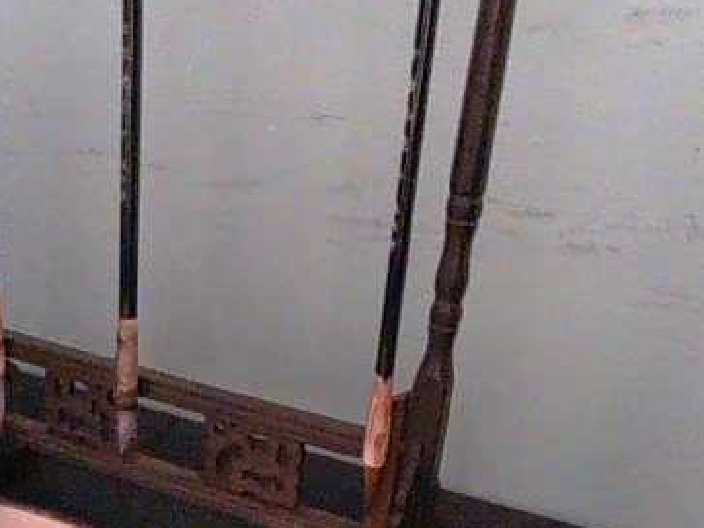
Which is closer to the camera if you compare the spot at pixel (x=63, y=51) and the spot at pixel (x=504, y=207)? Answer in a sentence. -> Of the spot at pixel (x=63, y=51) and the spot at pixel (x=504, y=207), the shallower in depth is the spot at pixel (x=504, y=207).
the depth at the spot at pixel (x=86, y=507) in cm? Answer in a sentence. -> From the viewpoint of this photo, the spot at pixel (x=86, y=507) is 41.5 cm away.
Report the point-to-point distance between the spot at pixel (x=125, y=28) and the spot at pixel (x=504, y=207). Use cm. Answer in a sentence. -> The straight-line distance between the spot at pixel (x=125, y=28) and the spot at pixel (x=504, y=207) is 22.6 cm.
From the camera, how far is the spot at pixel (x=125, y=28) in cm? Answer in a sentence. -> The depth at the spot at pixel (x=125, y=28) is 30.9 cm.
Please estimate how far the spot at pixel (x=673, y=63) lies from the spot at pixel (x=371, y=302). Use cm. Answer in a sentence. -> A string stretched from the spot at pixel (x=673, y=63) to the spot at pixel (x=371, y=302) would measure 21.4 cm.
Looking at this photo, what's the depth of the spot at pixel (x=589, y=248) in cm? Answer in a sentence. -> Relative to the camera, the spot at pixel (x=589, y=248) sits at a depth of 42.5 cm.
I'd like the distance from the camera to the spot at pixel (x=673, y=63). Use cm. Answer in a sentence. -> The spot at pixel (x=673, y=63) appears at a camera distance of 39.4 cm.
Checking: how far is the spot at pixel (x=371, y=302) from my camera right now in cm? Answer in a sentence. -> The distance between the lens and the spot at pixel (x=371, y=302) is 48.2 cm.
